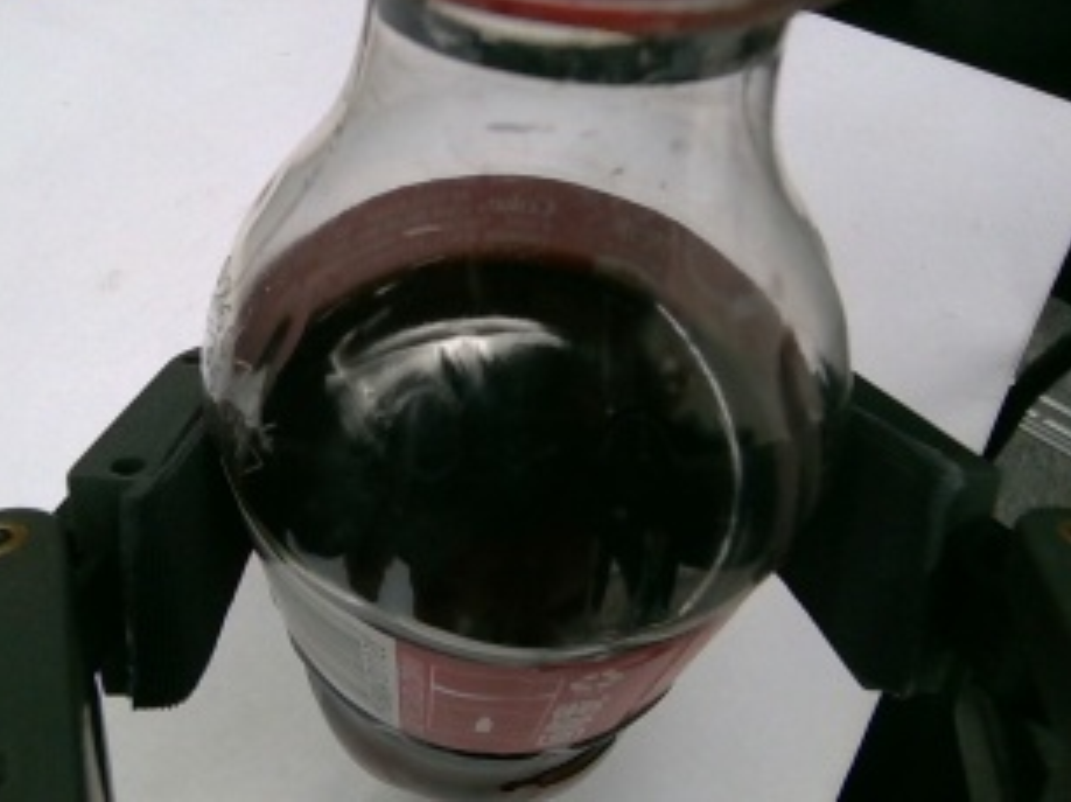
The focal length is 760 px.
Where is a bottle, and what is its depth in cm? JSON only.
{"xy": [523, 355], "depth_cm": 6.9}
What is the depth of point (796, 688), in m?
0.202
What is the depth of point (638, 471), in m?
0.070
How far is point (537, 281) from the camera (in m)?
0.069
